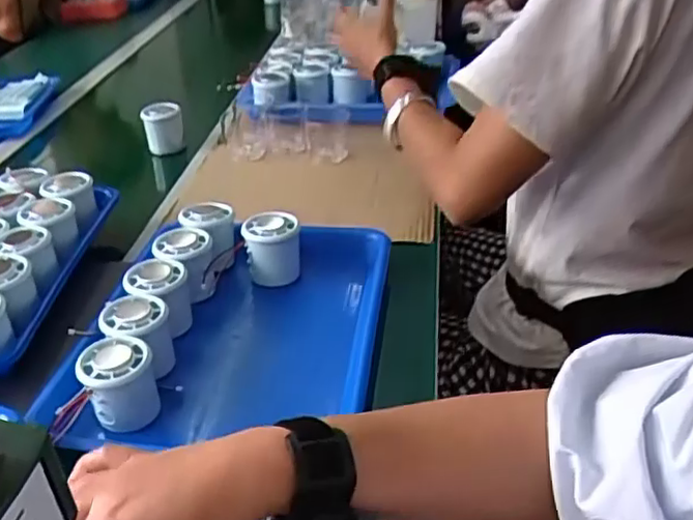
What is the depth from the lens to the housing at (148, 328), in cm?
55.1
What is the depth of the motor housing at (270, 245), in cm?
63.7
